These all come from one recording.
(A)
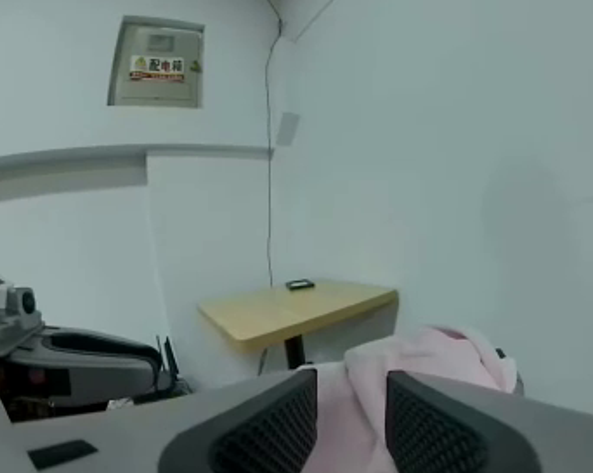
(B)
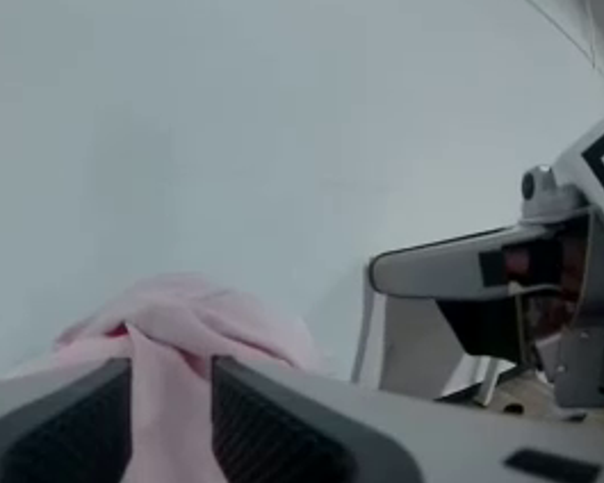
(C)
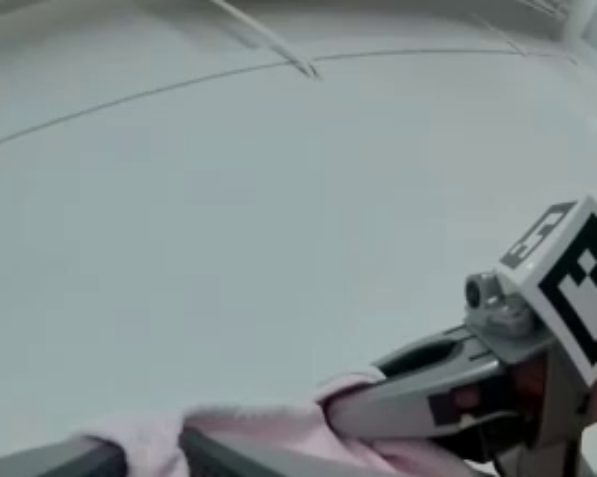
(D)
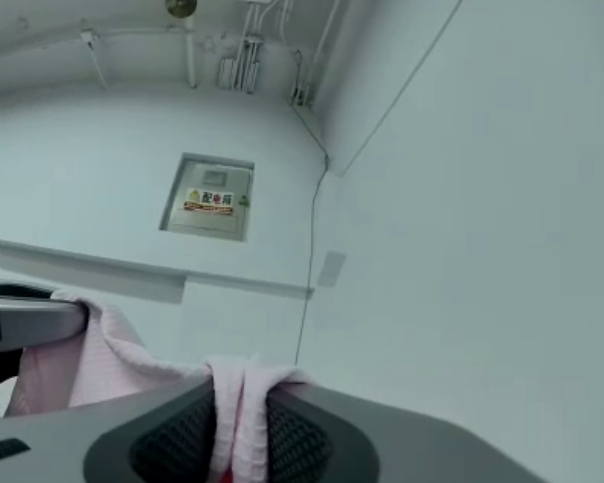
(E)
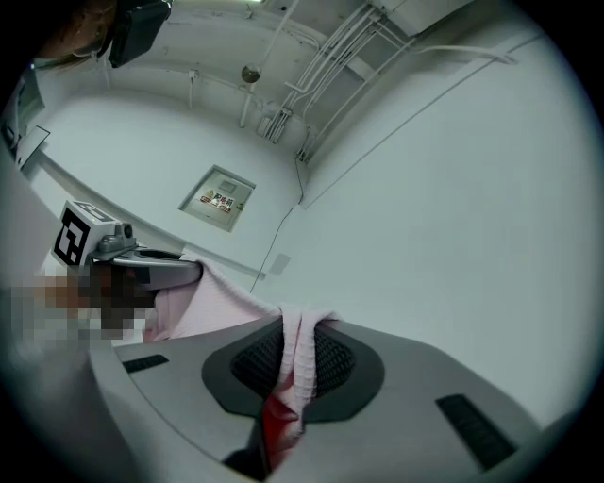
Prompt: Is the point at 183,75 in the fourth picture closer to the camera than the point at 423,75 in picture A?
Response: no

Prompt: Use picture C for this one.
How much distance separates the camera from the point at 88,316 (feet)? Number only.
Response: 1.5

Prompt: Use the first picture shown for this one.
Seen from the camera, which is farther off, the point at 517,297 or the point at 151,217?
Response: point at 151,217

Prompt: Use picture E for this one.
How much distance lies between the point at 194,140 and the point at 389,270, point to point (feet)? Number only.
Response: 6.4

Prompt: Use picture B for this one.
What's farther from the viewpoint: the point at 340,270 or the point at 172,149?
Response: point at 340,270

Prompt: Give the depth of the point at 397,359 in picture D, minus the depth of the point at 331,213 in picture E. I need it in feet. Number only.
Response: -0.4

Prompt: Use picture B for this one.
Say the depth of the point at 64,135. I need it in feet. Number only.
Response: 2.1

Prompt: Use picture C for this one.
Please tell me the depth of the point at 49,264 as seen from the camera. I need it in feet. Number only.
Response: 1.6

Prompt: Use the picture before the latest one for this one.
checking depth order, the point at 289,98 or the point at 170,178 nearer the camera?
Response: point at 170,178

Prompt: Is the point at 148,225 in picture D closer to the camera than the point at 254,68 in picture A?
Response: yes

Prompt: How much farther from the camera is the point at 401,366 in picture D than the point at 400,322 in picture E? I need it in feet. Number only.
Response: 1.3

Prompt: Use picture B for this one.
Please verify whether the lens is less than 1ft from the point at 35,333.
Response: no

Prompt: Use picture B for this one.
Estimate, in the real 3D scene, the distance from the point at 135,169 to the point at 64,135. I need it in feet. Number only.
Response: 0.6

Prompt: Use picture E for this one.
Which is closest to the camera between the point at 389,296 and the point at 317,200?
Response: point at 389,296

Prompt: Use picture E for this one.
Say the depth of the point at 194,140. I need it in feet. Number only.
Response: 3.6

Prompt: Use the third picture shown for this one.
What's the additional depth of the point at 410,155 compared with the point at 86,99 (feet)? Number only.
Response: 0.7

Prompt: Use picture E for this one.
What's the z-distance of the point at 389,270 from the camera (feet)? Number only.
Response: 1.2

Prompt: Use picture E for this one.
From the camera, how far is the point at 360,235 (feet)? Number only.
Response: 1.7

